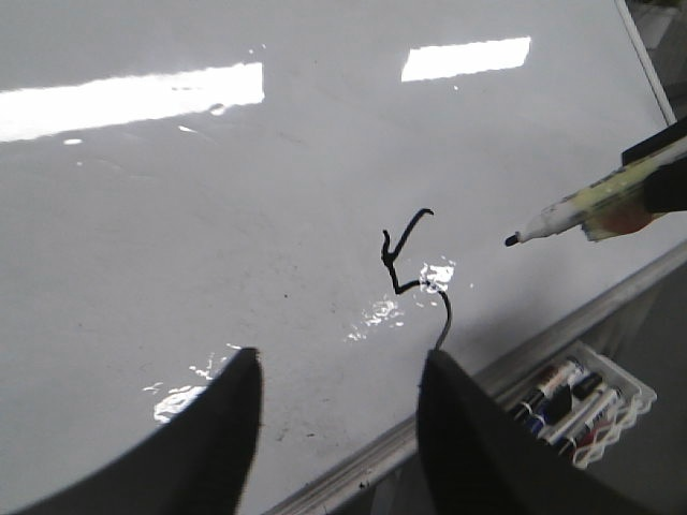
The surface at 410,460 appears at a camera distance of 12 inches.
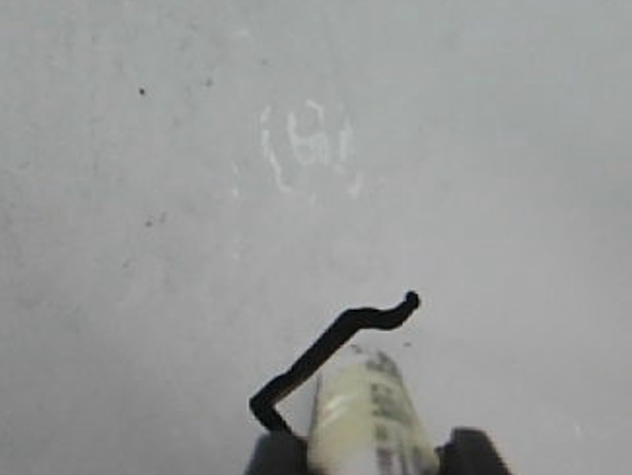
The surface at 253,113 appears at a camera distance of 9 inches.
